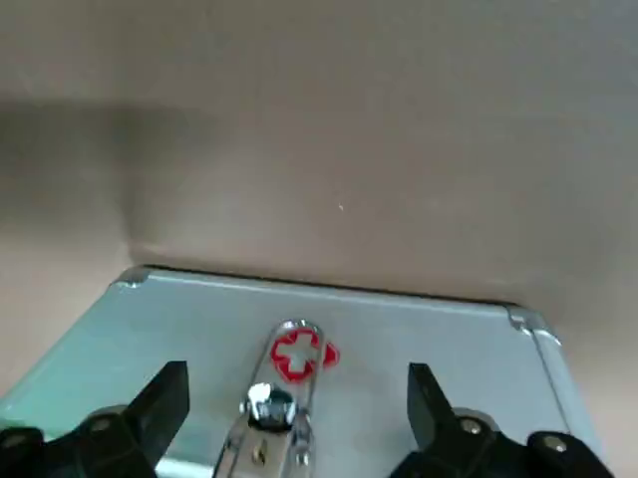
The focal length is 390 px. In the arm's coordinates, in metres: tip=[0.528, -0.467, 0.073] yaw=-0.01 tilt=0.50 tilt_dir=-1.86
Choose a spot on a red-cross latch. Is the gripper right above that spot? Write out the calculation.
Red-cross latch: pixel (303, 355)
Spot straight below the gripper: (300, 369)
Gap right in the image ~ -0.002 m
Gap up in the image ~ -0.011 m (as if seen from straight overhead; perspective puts the point's pixel above the landing spot)
Image right, in the arm's axes = (cos(yaw), sin(yaw)) = (cos(-0.01), sin(-0.01)) = (1.000, -0.010)
Image up, in the arm's axes = (-sin(yaw), cos(yaw)) = (0.010, 1.000)
Move = gap right * image right + gap up * image up = -0.002 * (1.000, -0.010) + (-0.011) * (0.010, 1.000) = (-0.002, -0.011) m
New position = tip + move = (0.528, -0.467) + (-0.002, -0.011) = (0.526, -0.478) m
Distance to move = sqrt((-0.002)**2 + (-0.011)**2) = 0.011 m
Lined up (within 0.02 m)? 0.011 < 0.02, so yes
